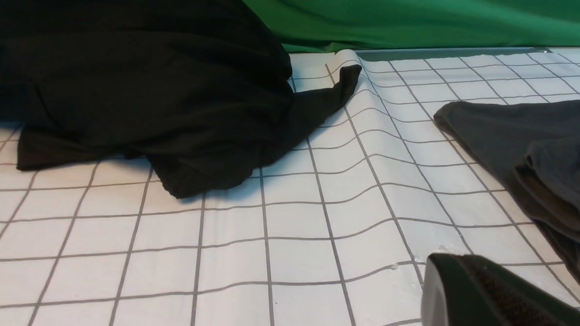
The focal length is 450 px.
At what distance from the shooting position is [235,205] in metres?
0.354

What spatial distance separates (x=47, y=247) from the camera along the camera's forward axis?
302 mm

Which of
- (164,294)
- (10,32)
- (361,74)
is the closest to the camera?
(164,294)

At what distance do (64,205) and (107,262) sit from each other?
6.4 centimetres

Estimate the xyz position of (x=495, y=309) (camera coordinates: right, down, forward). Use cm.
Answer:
(4.2, 3.0, 9.0)

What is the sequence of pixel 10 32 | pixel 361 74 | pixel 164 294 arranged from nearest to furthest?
pixel 164 294 < pixel 10 32 < pixel 361 74

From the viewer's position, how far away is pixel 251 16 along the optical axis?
0.424 metres

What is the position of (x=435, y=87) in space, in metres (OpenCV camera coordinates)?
(0.171, -0.088, 0.524)

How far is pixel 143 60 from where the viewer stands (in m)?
0.322

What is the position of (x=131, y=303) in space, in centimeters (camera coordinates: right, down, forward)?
(-9.8, 8.7, 27.6)

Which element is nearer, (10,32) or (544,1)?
(10,32)

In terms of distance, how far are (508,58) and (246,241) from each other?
465mm

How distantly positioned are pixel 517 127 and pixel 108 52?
0.364m

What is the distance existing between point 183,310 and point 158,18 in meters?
0.221

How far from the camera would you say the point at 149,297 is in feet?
0.921

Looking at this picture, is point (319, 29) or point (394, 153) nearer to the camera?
point (394, 153)

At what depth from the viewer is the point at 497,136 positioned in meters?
0.417

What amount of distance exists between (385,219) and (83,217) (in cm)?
22.3

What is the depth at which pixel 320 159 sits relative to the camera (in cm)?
40.9

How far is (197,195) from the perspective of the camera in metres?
0.361

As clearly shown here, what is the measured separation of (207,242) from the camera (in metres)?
0.321

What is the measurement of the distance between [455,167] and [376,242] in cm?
13.0
